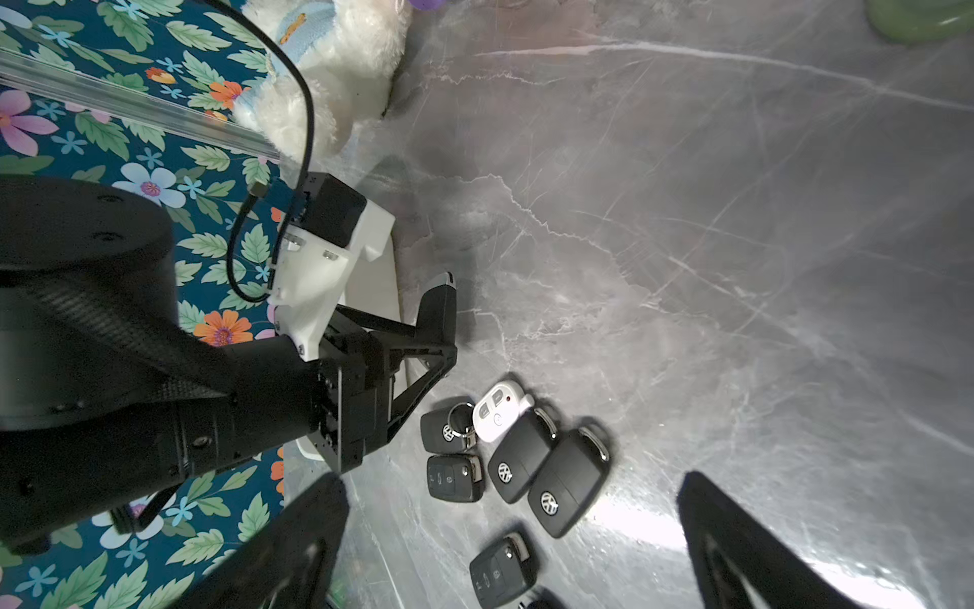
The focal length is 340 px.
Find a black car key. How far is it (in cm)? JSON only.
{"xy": [573, 472], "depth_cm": 20.6}
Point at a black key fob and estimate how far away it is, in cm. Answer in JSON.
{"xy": [525, 447], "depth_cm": 23.1}
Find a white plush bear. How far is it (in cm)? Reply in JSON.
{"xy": [343, 39], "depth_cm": 30.1}
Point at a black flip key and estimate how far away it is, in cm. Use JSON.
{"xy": [448, 434], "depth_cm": 28.3}
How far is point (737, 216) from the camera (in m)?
0.168
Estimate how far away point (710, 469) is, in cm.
17.1
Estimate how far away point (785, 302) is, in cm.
15.5
